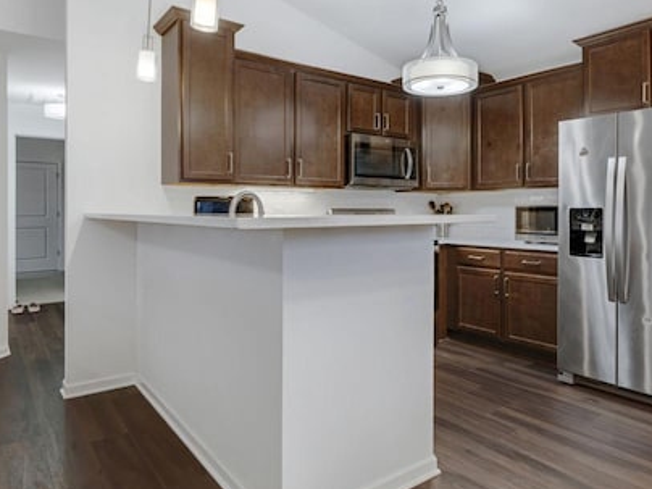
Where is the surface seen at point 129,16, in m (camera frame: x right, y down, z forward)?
(-1.34, -1.57, 3.42)

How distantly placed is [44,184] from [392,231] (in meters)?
8.48

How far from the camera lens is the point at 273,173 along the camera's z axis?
3.80 metres

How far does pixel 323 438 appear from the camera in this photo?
1.84 m

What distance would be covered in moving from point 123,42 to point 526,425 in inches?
137

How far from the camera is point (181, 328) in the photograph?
2.64 meters

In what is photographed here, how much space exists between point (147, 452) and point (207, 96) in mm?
2211

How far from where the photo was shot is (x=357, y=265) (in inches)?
74.4

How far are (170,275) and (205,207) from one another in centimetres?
82

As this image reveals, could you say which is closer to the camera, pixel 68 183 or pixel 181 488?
pixel 181 488

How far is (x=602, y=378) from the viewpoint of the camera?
2981mm

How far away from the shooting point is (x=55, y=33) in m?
3.71

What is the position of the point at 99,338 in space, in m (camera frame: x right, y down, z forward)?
(-1.48, 0.61, 3.46)

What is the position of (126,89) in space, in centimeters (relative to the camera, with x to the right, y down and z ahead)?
(-135, -107, 343)

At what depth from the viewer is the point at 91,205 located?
335 cm

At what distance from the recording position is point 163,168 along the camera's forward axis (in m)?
3.56

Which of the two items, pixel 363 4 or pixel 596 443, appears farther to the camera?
pixel 363 4

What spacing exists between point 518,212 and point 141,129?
3.10m

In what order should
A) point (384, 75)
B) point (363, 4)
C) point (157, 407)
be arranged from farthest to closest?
point (384, 75) → point (363, 4) → point (157, 407)

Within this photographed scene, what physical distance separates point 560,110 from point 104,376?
12.6 feet

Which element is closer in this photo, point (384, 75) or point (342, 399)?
point (342, 399)

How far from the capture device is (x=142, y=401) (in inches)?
127

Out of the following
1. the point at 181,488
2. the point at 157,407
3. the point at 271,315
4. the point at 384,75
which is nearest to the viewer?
the point at 271,315
